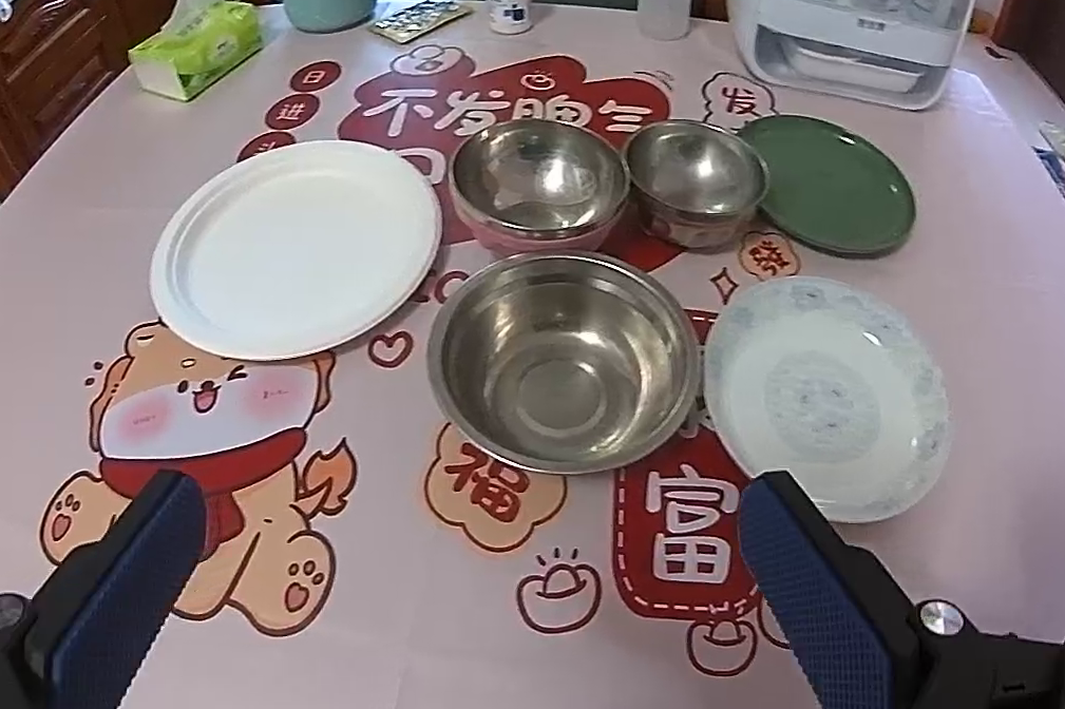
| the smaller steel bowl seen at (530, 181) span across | 4.8 inches |
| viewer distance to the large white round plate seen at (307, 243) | 19.5 inches |
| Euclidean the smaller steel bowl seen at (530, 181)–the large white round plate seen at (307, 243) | 7.0 inches |
